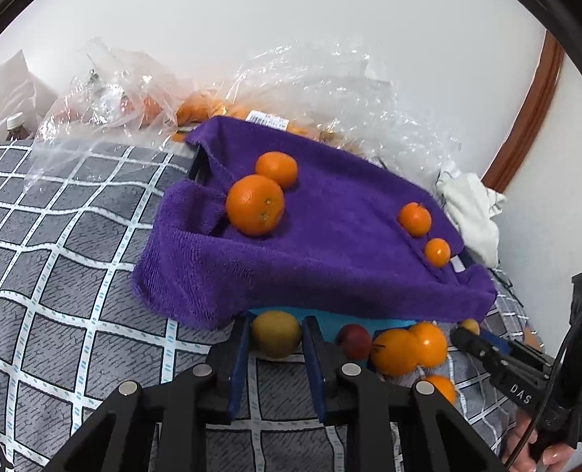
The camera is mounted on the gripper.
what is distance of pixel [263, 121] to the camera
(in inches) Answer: About 12.5 inches from the camera.
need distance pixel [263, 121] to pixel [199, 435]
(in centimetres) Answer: Roughly 34.6 centimetres in a straight line.
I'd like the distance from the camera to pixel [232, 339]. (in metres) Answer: It's roughly 0.091 metres from the lens.
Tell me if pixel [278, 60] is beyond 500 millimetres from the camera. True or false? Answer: False.
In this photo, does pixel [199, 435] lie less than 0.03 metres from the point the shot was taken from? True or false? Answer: False.
